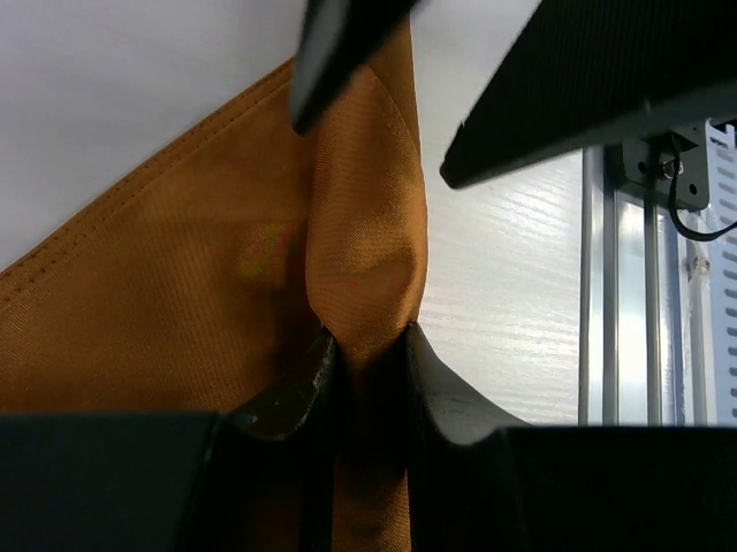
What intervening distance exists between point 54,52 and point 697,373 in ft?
1.001

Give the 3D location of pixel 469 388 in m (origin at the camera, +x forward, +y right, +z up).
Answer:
(0.095, 0.020, -0.023)

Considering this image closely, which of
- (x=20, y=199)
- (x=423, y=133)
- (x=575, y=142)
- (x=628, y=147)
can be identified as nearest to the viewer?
(x=575, y=142)

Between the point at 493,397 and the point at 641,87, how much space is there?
12.9 cm

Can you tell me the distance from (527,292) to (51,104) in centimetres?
18.5

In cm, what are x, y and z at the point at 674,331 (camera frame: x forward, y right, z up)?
(23.1, 15.4, -2.8)

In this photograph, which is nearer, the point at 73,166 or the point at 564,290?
the point at 73,166

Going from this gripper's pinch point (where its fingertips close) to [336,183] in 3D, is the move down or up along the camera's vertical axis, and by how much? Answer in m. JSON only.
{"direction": "up", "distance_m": 0.049}

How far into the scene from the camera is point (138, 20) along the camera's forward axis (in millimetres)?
148

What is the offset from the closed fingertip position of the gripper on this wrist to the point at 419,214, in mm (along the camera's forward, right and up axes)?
(1, 17, 40)

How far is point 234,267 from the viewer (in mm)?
146

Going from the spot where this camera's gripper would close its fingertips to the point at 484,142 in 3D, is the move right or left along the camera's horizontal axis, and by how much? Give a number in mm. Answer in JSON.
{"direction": "right", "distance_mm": 31}

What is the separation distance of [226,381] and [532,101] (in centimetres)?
11.6

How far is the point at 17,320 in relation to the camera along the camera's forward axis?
0.120 metres

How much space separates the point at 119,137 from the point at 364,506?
5.37 inches

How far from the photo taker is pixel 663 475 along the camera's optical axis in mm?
32

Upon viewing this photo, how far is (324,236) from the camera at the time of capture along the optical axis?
14.3cm

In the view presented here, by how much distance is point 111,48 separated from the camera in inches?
5.61

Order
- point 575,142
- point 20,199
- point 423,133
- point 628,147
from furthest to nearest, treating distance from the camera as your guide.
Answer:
point 628,147 → point 423,133 → point 20,199 → point 575,142

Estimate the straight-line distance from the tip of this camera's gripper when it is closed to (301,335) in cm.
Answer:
2.3

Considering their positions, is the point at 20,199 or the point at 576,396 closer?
the point at 20,199

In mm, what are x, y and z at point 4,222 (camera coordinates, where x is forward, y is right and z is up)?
(123, -103, 15)

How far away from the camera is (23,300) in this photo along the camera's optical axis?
0.121 metres

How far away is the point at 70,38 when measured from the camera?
13.8 cm

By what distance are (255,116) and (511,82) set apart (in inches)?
3.46

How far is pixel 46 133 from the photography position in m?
0.131
